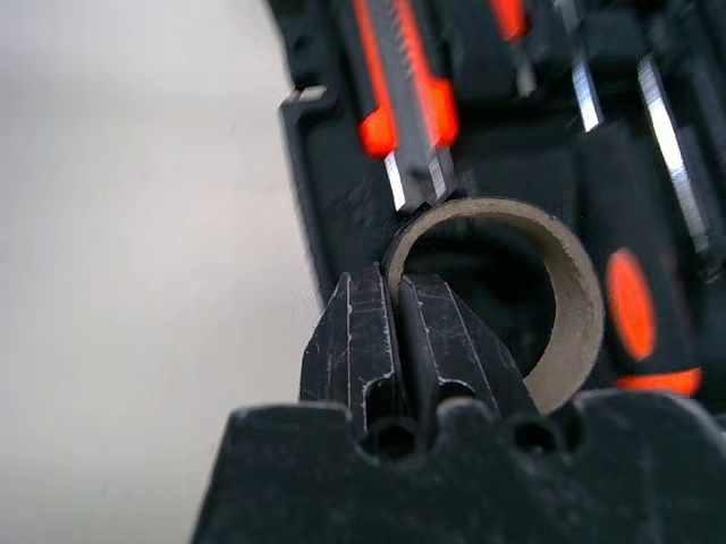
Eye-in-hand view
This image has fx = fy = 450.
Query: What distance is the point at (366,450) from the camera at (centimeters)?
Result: 6.1 centimeters
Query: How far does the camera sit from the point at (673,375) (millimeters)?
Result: 112 millimeters
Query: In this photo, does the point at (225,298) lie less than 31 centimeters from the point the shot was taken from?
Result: yep
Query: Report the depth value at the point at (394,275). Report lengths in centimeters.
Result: 11.2 centimeters
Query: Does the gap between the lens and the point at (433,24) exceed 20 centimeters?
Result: nope
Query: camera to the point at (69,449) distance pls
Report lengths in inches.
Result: 5.0 inches
